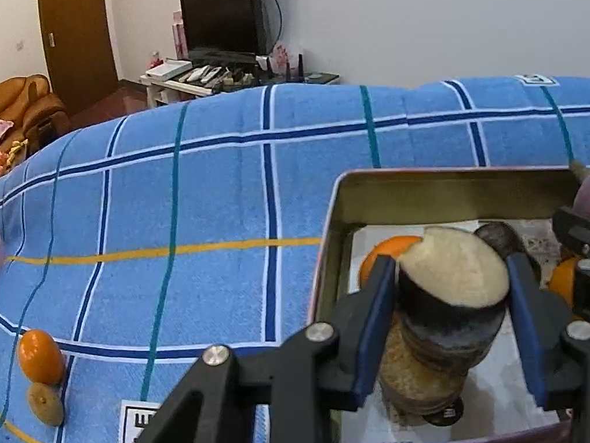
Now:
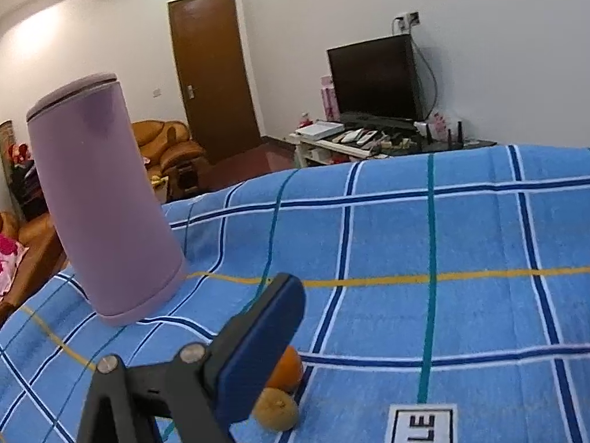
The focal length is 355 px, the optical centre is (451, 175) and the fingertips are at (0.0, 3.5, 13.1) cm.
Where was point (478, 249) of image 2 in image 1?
[217, 216]
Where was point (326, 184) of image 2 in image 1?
[94, 146]
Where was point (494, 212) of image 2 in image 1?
[236, 168]
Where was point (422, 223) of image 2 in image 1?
[166, 185]
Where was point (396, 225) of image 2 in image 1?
[144, 189]
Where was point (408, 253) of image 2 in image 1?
[152, 221]
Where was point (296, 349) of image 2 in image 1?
[56, 337]
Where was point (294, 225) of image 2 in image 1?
[68, 195]
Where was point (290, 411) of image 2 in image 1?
[53, 406]
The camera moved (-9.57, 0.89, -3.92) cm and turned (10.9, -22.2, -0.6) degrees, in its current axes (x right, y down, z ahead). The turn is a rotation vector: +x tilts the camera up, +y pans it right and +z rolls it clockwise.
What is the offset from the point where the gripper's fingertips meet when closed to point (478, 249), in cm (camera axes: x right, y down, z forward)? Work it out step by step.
In image 1: (217, 216)
Lens distortion: too large to triangulate
Depth by eye: about 28.0 cm
Right of the camera: about 2.2 cm
Down from the camera: about 6.0 cm
From the fingertips = (right, down, depth) - fingertips = (2.2, 6.0, 28.0) - (0.0, 3.5, 13.1) = (2.2, 2.5, 14.9) cm
Between the fingers? no
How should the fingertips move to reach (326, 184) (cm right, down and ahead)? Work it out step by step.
In image 1: (94, 146)
Lens distortion: too large to triangulate
Depth by eye: about 33.4 cm
Right of the camera: about -12.3 cm
Down from the camera: about 0.9 cm
From the fingertips = (right, down, depth) - fingertips = (-12.3, 0.9, 33.4) - (0.0, 3.5, 13.1) = (-12.3, -2.6, 20.3) cm
Between the fingers? no
